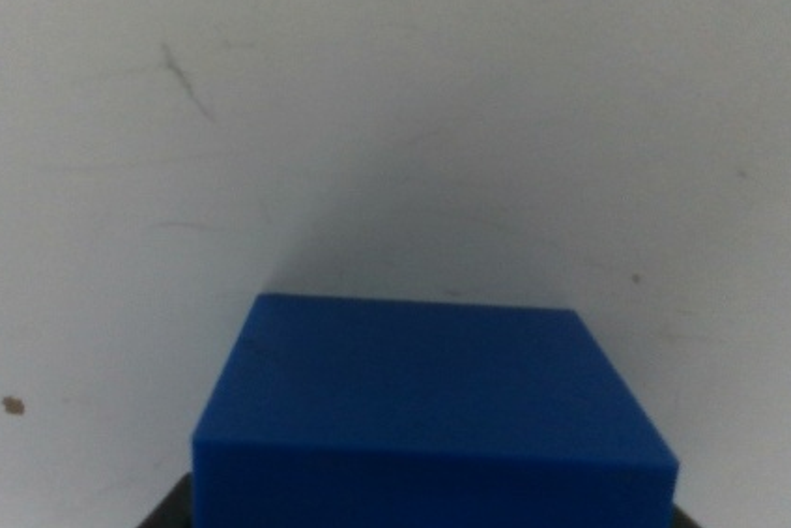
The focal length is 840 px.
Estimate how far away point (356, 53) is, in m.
0.13
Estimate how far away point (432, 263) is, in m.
0.14
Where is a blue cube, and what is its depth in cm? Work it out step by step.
Location: (434, 465)
Opposite edges: (193, 472), (675, 472)
Span in the image = 675 - 193 = 482 px
Physical span ~ 5.3 cm
Distance from the camera = focal length * physical span / span in the image = 840 * 5.3 / 482 = 9.2 cm
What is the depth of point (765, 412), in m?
0.15
